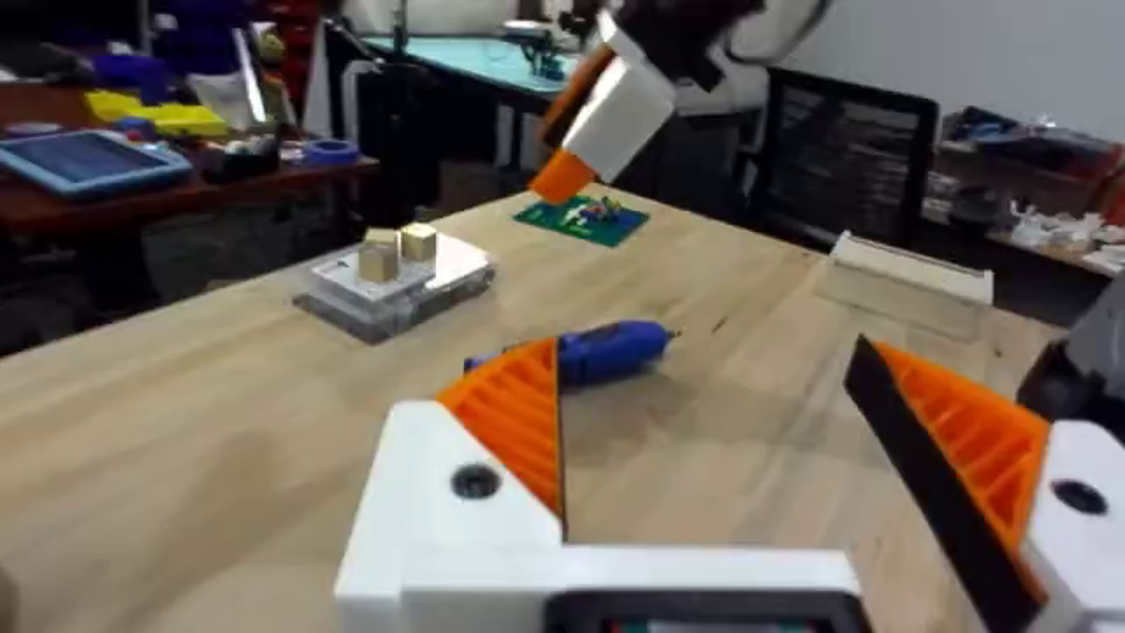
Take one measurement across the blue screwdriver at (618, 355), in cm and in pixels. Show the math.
Physical span ≈ 5.0 cm
Edges: (611, 323), (623, 376)
Apparent span = √((623 - 611)² + (376 - 323)²) = 54 px
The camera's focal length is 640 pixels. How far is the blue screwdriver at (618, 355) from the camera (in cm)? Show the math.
Depth = focal length · physical span / apparent span = 640 · 5.0 / 54 = 59.3 cm
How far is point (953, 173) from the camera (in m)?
1.802
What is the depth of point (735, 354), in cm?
65.1
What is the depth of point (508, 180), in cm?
240.4
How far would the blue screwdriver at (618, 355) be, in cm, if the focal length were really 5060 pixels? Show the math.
Depth = focal length · physical span / apparent span = 5060 · 5.0 / 54 = 468.5 cm
